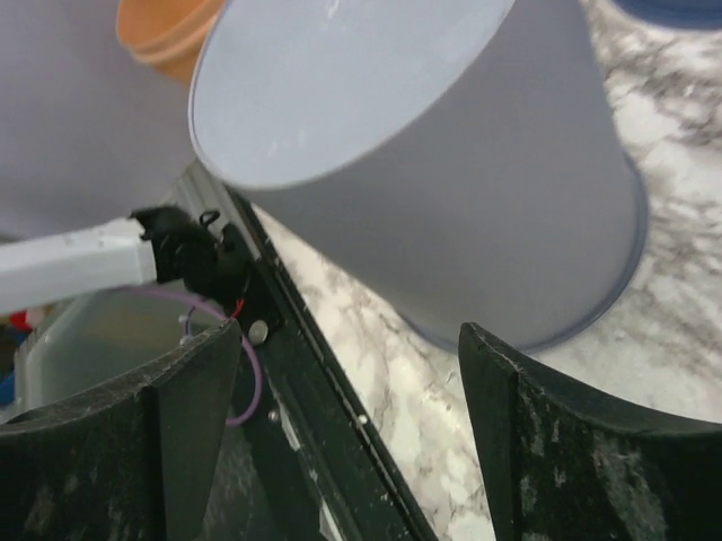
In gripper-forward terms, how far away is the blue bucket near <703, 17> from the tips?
326 millimetres.
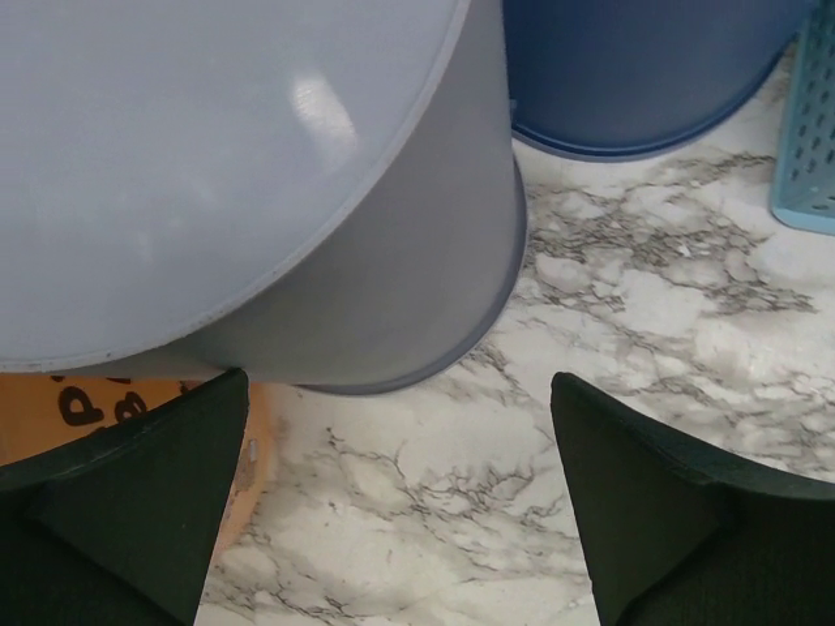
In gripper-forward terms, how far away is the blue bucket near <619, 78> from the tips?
193 millimetres.
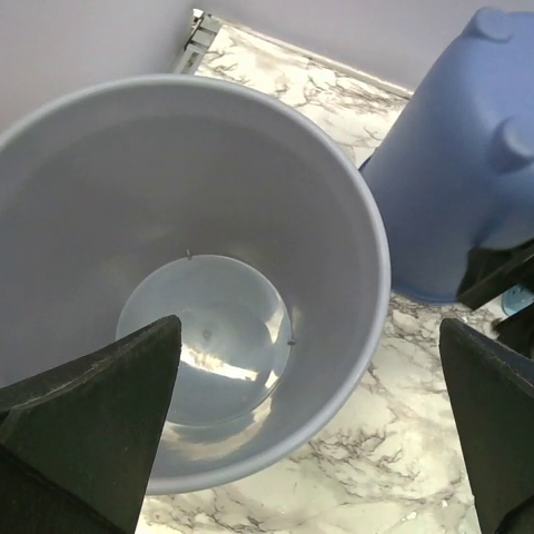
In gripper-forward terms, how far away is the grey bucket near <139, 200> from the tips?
204 millimetres.
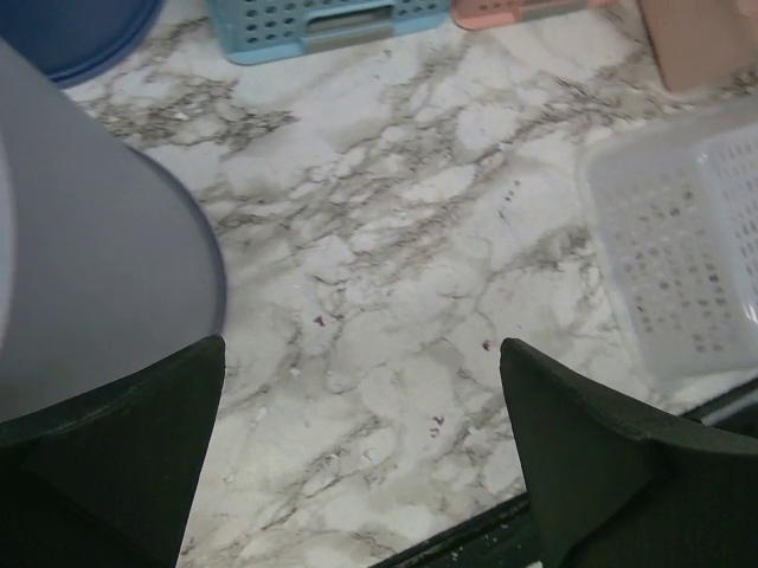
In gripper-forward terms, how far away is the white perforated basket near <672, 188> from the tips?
236 millimetres.
